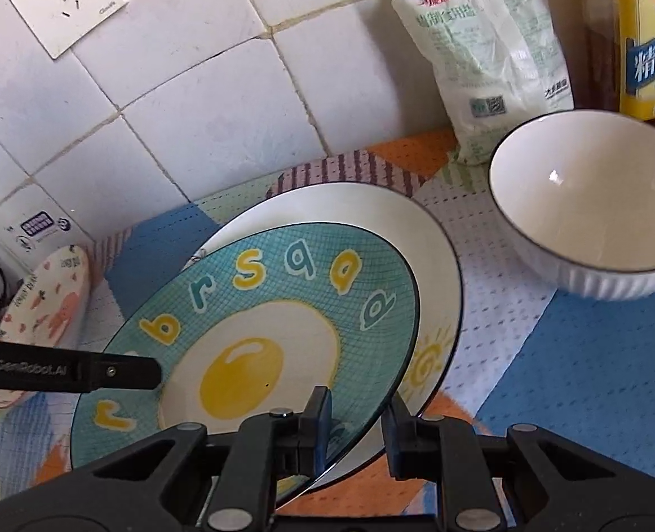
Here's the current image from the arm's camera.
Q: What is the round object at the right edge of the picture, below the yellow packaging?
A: A white bowl with a dark rim
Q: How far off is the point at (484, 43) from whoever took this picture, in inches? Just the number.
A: 8.7
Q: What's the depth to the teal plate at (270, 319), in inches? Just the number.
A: 8.3
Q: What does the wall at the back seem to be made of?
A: It seems to be made of white ceramic tiles with grout between them.
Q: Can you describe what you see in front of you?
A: Your gripper is at a teal plate with a fried egg design, which leans over a white plate on a colorful patchwork-patterned surface, with a white bowl and a printed bag nearby against a tiled wall.
